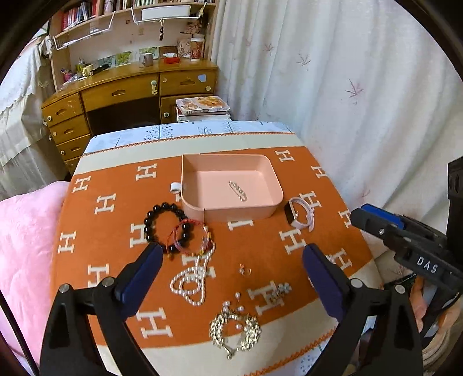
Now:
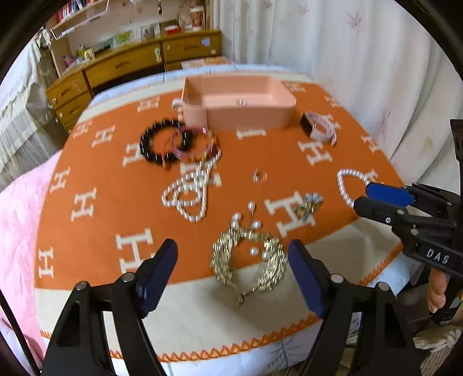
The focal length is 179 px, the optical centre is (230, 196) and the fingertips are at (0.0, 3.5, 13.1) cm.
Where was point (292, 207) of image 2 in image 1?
[268, 294]
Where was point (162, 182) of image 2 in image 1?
[168, 270]
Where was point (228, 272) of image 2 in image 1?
[221, 339]
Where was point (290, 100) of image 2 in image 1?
[278, 194]
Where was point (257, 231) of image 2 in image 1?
[241, 313]
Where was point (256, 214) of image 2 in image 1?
[240, 300]
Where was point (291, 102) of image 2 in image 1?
[278, 198]
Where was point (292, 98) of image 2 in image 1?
[280, 191]
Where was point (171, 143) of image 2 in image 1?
[173, 237]
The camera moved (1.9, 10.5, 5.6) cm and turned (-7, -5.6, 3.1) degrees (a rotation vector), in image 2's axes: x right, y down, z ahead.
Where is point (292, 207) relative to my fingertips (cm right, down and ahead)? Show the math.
Same point in image 1: (268, 294)
Lens distortion: too large to triangulate
Estimated depth ~ 19.7 cm
Right of the camera ~ 7.2 cm
Down from the camera ~ 1.3 cm
Offset = (right, down, depth) - fingertips = (7.2, 1.3, 19.7) - (0.0, 3.5, 13.1) = (7.2, -2.2, 6.6) cm
Between the fingers? no
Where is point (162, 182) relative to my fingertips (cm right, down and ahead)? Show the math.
Same point in image 1: (168, 270)
Lens distortion: too large to triangulate
Estimated depth ~ 21.0 cm
Right of the camera ~ -8.5 cm
Down from the camera ~ -1.7 cm
Offset = (right, down, depth) - fingertips = (-8.5, -1.7, 21.0) - (0.0, 3.5, 13.1) = (-8.5, -5.2, 7.9) cm
Between the fingers? no
